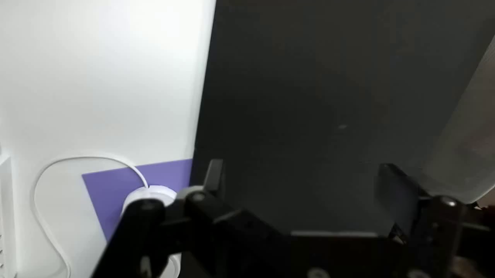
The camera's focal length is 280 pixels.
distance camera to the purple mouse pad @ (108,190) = 623 mm
